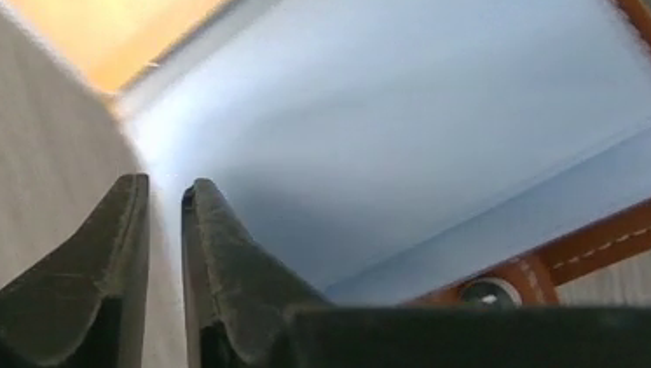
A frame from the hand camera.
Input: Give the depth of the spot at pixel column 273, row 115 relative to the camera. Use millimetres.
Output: I'd estimate 145 millimetres.
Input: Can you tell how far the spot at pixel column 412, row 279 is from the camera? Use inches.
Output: I'd estimate 5.6 inches.
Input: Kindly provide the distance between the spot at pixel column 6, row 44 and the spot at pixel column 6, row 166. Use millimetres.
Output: Somewhere around 36 millimetres.
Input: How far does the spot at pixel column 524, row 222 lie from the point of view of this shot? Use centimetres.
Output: I'd say 13.6 centimetres.
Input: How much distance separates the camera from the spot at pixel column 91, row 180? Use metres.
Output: The depth is 0.189 metres.
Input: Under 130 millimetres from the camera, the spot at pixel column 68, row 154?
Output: No
